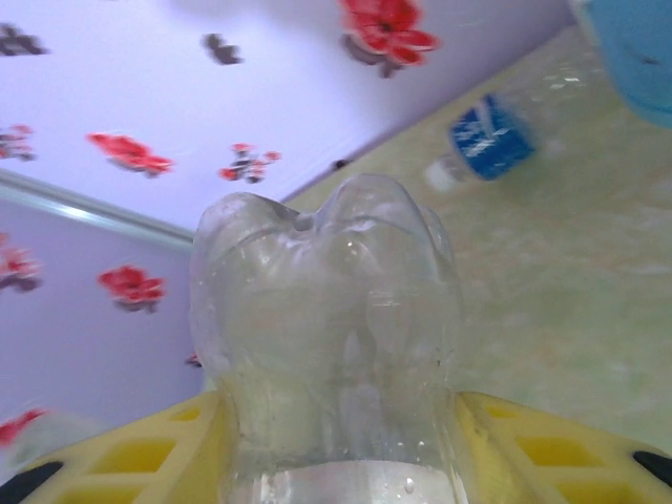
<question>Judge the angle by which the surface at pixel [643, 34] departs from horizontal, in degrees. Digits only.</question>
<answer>1</answer>
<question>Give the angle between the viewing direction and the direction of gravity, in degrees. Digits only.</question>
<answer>54</answer>
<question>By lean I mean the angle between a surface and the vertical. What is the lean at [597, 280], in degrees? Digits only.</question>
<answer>90</answer>
